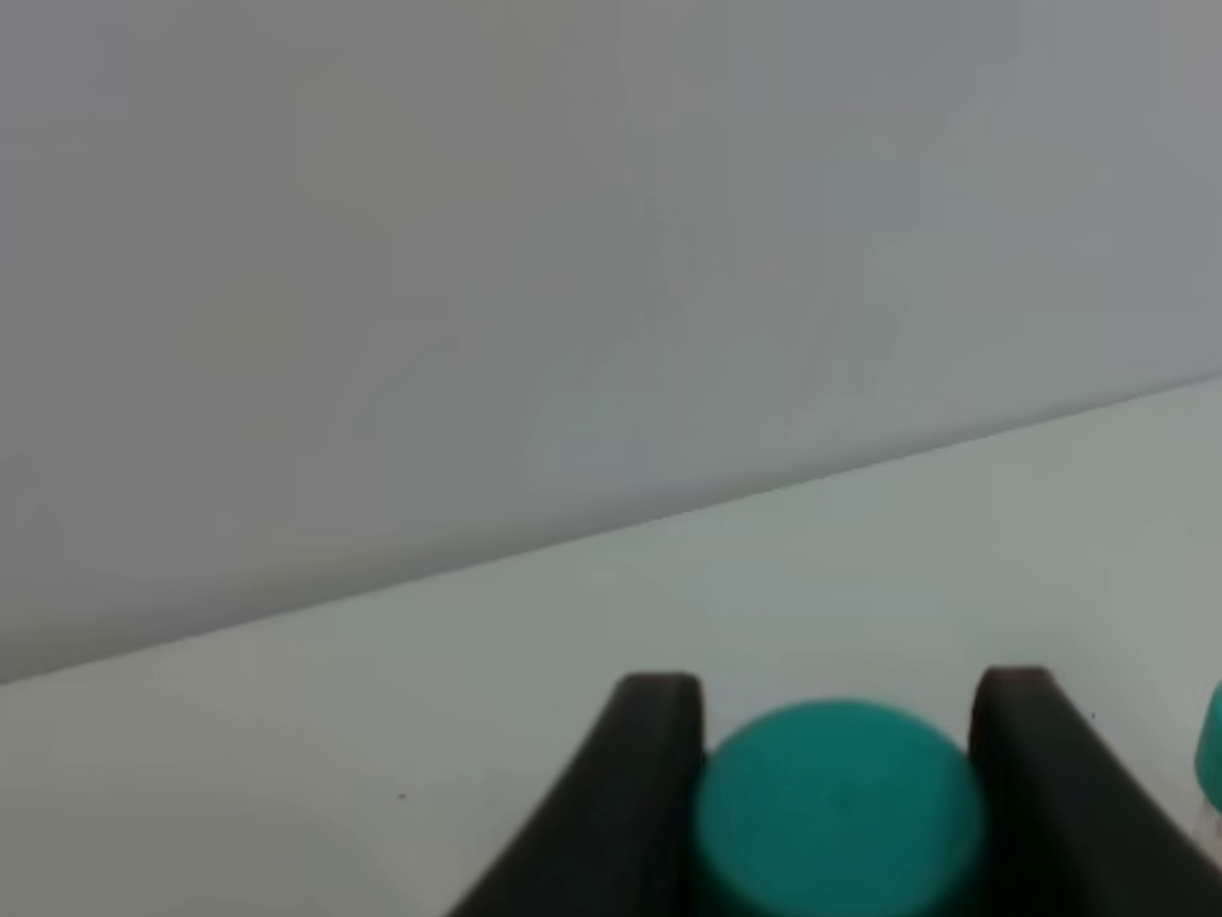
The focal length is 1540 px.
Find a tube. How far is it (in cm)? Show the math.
Position in the image: (836, 869)
Edge pixels: (696, 853), (983, 853)
Apparent span = 983 - 696 = 287 px
True span ≈ 1.9 cm
Distance from the camera = focal length · true span / apparent span = 1540 · 1.9 / 287 = 10.2 cm
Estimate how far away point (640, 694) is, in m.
0.11
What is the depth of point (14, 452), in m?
0.32
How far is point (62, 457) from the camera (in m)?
0.33
